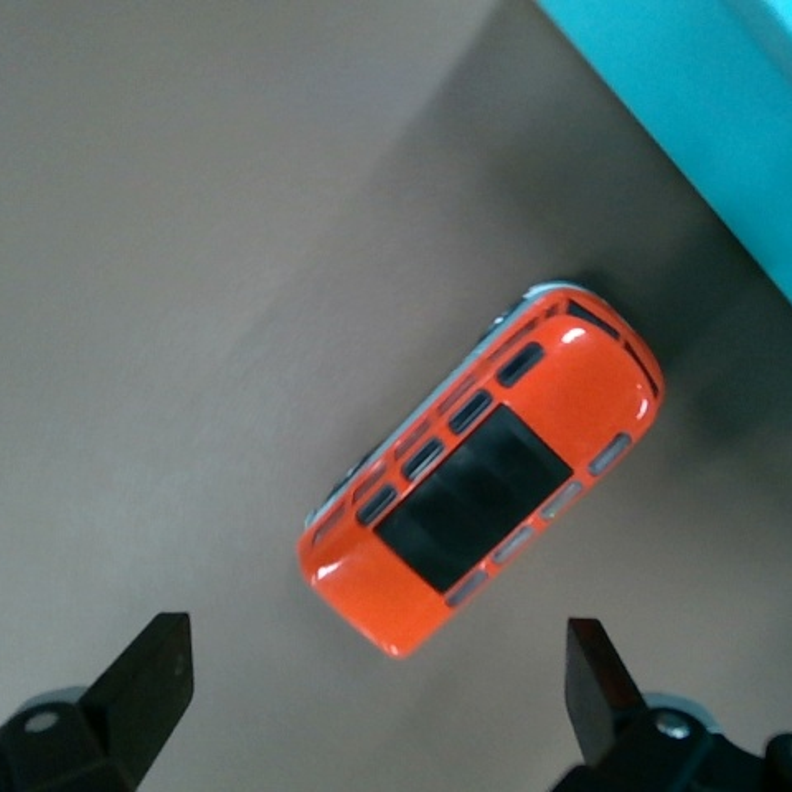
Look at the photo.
Input: In the gripper frame, how far must I translate up or down so I'm aligned with the bus near (484, 467)? I need it in cm. A rough figure will do. Answer in a sentence.
Output: In end-effector coordinates, the vertical delta from the gripper's pointing axis to the bus near (484, 467) is 4 cm up.
Input: Please report the distance between the lens and the bus near (484, 467). I need it in cm. A rough figure will do. Answer in a sentence.
Output: The bus near (484, 467) is at a depth of 17 cm.
Input: Which way is the bus near (484, 467) from the gripper, left or right? Answer in a sentence.
Output: In this image, the bus near (484, 467) sits on the gripper's right.
